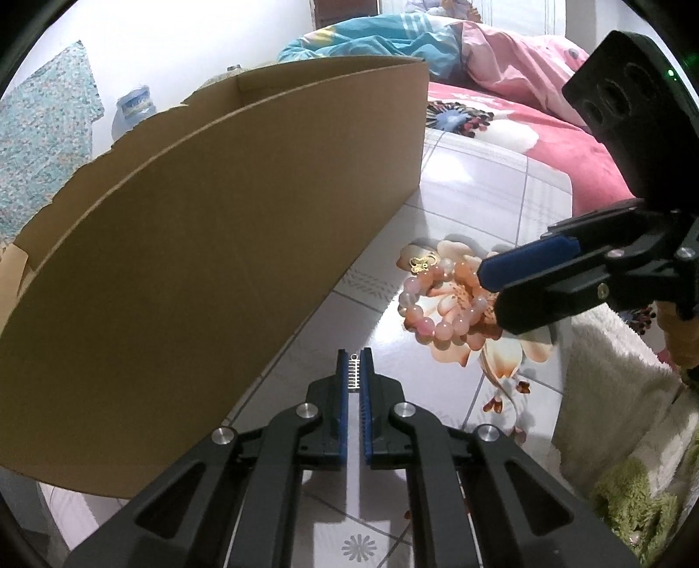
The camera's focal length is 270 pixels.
### Give the depth of the point at (421, 338) relative to the camera. I need it in cm. A rough figure will do.
From where the picture was taken, the point at (421, 338) is about 14 centimeters away.

### Give the depth of the point at (189, 469) relative to the camera. I need it in cm. A rough figure will do.
From where the picture was taken, the point at (189, 469) is about 5 centimeters away.

### Give the depth of the point at (493, 362) relative to the camera. I need it in cm. A rough figure will do.
From where the picture was taken, the point at (493, 362) is about 12 centimeters away.

### Give the depth of the point at (367, 105) relative to the camera. I need it in cm. A rough figure will do.
From where the picture was taken, the point at (367, 105) is about 10 centimeters away.

